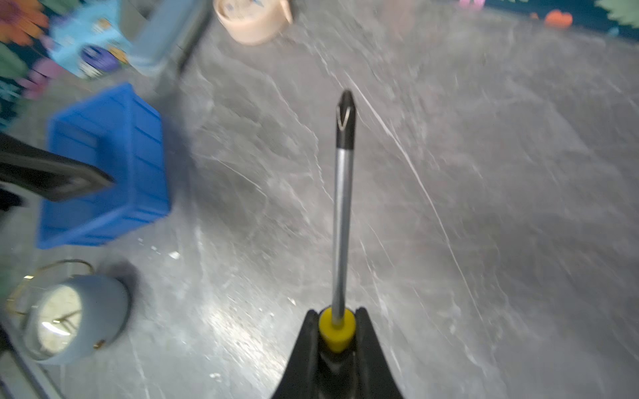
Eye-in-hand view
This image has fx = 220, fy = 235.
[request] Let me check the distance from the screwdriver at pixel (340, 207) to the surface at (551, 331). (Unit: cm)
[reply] approximately 28.8 cm
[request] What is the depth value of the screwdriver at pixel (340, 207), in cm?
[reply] approximately 6.4 cm
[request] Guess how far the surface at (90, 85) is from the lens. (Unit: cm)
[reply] approximately 42.9 cm
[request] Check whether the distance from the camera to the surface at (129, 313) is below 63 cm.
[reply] yes
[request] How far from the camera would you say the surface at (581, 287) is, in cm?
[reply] approximately 22.4 cm
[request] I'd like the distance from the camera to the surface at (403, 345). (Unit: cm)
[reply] approximately 23.2 cm
